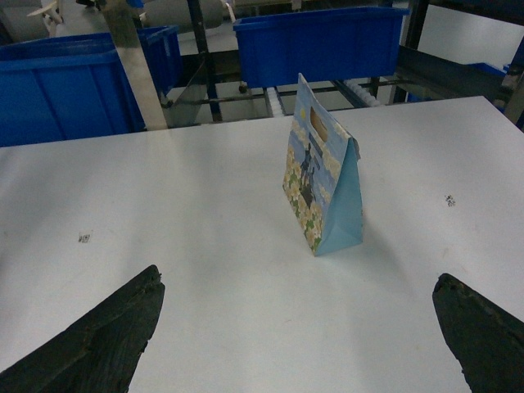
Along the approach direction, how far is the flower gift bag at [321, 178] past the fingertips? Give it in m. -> 0.211
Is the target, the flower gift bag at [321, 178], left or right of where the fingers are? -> right
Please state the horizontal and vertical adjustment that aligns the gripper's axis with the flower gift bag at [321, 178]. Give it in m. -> right: 0.042, down: 0.068
